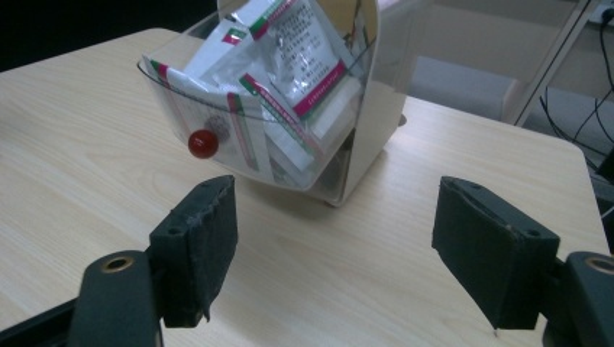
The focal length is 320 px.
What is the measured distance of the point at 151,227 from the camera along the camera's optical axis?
0.28m

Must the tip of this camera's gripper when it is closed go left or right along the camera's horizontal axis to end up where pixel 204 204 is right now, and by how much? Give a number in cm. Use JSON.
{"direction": "left", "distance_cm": 3.4}

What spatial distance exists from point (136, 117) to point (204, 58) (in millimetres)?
240

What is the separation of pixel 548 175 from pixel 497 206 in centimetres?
37.3

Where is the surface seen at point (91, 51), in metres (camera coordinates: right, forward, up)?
(-0.379, 0.552, 0.216)

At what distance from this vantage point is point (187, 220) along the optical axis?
71 mm

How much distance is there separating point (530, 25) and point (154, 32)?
133.0 cm

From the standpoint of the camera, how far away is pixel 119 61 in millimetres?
530

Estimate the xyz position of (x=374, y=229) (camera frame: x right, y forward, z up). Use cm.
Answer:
(6.3, 29.2, -5.2)

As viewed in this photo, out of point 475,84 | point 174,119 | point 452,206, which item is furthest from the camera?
point 475,84

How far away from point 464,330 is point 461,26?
1.40m

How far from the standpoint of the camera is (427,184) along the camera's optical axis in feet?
1.12

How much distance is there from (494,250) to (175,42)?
21.4 centimetres

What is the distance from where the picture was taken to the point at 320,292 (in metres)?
0.24

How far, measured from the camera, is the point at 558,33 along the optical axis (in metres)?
1.18

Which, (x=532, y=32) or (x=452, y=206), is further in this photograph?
(x=532, y=32)

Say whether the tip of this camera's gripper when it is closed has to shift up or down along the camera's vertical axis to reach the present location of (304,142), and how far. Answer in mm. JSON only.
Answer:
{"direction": "up", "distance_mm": 24}

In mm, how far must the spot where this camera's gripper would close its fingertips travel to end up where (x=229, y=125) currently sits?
82

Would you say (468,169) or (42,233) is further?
(468,169)

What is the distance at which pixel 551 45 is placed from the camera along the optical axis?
1.21m

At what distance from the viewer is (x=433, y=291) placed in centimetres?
24.9

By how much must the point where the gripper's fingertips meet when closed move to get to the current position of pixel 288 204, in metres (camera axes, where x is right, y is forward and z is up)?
(-0.026, 0.196, -0.024)

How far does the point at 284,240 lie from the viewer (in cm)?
27.6

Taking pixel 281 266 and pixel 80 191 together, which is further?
pixel 80 191

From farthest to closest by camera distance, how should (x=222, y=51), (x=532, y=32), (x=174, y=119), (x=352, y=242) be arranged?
(x=532, y=32) > (x=352, y=242) > (x=222, y=51) > (x=174, y=119)

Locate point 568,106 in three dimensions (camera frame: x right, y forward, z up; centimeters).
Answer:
(149.6, 178.3, 38.3)

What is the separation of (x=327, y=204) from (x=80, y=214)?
229 millimetres
